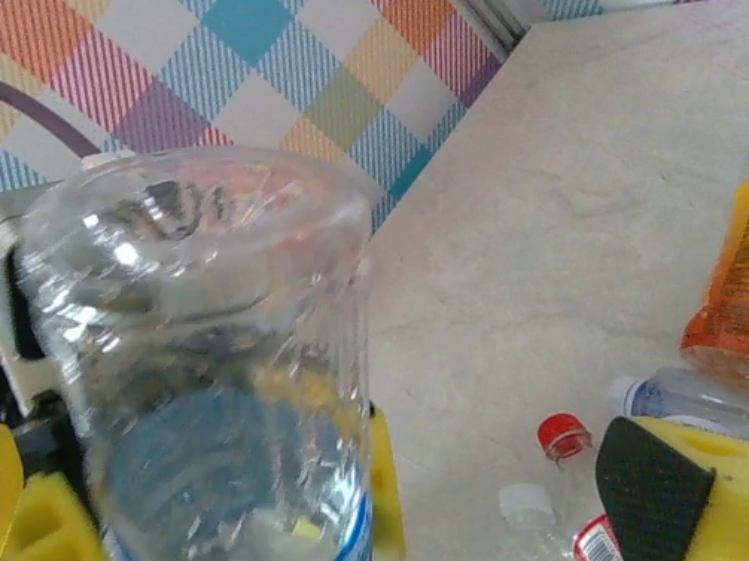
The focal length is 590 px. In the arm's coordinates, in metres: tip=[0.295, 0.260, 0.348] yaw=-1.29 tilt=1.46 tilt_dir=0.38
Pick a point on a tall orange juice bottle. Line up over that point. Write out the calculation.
Tall orange juice bottle: at (731, 341)
Spot straight below the gripper: below the image
Gap right in the image ~ 0.067 m
Gap up in the image ~ 0.171 m
Image right, in the arm's axes = (cos(yaw), sin(yaw)) = (cos(-1.29), sin(-1.29)) = (0.277, -0.961)
Image up, in the arm's axes = (-sin(yaw), cos(yaw)) = (0.961, 0.277)
Move = gap right * image right + gap up * image up = 0.067 * (0.277, -0.961) + 0.171 * (0.961, 0.277) = (0.183, -0.017) m
Target = tip + move = (0.295, 0.260) + (0.183, -0.017) = (0.478, 0.243) m
Length of the move = sqrt(0.183**2 + (-0.017)**2) = 0.184 m
Already lined up (within 0.02 m)? 0.184 >= 0.02, so no
